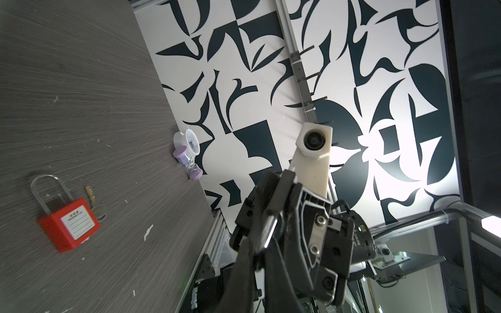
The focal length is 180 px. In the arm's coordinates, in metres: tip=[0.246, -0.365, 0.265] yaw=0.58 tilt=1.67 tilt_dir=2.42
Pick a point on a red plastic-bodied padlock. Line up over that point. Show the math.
Red plastic-bodied padlock: at (68, 225)
Going straight down, the gripper lands at: (255, 250)
Error right in the picture ≈ -0.030 m
Error up in the picture ≈ 0.109 m
Picture right, in the arm's axes = (cos(yaw), sin(yaw)) = (cos(0.58), sin(0.58)) = (0.836, 0.548)
Picture up, in the arm's axes = (-sin(yaw), cos(yaw)) = (-0.548, 0.836)
Move = error right × picture right + error up × picture up = -0.030 × (0.836, 0.548) + 0.109 × (-0.548, 0.836) = (-0.085, 0.075) m
Goal = tip + move = (0.246, -0.365) + (-0.085, 0.075) = (0.161, -0.290) m
Length of the move = √((-0.085)² + 0.075²) = 0.113 m
Lined up already (within 0.02 m)? 0.113 ≥ 0.02, so no
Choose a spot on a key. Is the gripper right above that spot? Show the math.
Key: at (98, 208)
Going straight down, the gripper lands at: (255, 250)
Error right in the picture ≈ -0.028 m
Error up in the picture ≈ 0.163 m
Picture right, in the arm's axes = (cos(yaw), sin(yaw)) = (cos(0.58), sin(0.58)) = (0.836, 0.548)
Picture up, in the arm's axes = (-sin(yaw), cos(yaw)) = (-0.548, 0.836)
Move = error right × picture right + error up × picture up = -0.028 × (0.836, 0.548) + 0.163 × (-0.548, 0.836) = (-0.113, 0.121) m
Goal = tip + move = (0.246, -0.365) + (-0.113, 0.121) = (0.133, -0.244) m
Length of the move = √((-0.113)² + 0.121²) = 0.166 m
Lined up (within 0.02 m)? 0.166 ≥ 0.02, so no
